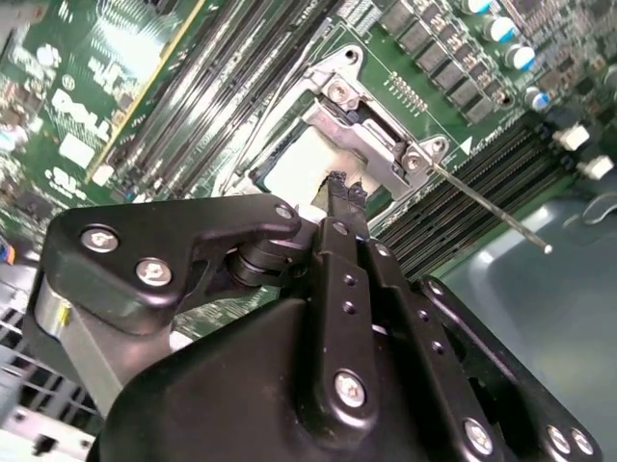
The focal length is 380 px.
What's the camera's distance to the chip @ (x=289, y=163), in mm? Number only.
171
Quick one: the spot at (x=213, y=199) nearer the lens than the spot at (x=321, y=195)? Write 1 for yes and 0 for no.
1
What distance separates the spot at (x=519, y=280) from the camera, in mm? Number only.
179
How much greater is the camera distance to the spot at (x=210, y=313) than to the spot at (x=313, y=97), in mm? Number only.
74
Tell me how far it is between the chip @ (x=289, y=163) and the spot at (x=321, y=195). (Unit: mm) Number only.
28
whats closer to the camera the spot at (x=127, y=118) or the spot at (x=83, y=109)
spot at (x=127, y=118)
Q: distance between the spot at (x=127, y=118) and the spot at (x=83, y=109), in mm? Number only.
49
